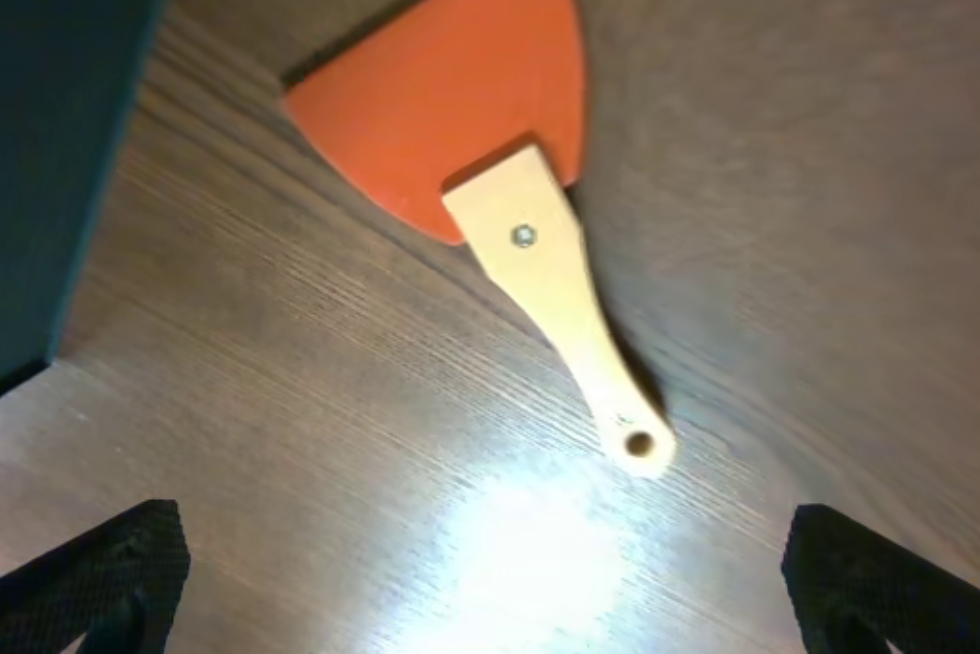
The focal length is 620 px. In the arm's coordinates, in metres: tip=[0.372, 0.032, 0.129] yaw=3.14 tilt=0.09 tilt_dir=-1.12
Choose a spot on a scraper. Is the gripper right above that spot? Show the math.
Scraper: at (519, 216)
Going straight down, the gripper lands at: (500, 289)
Error right in the picture ≈ 0.006 m
Error up in the picture ≈ 0.025 m
Picture right, in the arm's axes = (cos(yaw), sin(yaw)) = (cos(3.14), sin(3.14)) = (-1.000, 0.002)
Picture up, in the arm's axes = (-sin(yaw), cos(yaw)) = (-0.002, -1.000)
Move = error right × picture right + error up × picture up = 0.006 × (-1.000, 0.002) + 0.025 × (-0.002, -1.000) = (-0.006, -0.025) m
Target = tip + move = (0.372, 0.032) + (-0.006, -0.025) = (0.366, 0.007) m
Length of the move = √((-0.006)² + (-0.025)²) = 0.026 m
Lined up (within 0.02 m)? 0.026 ≥ 0.02, so no
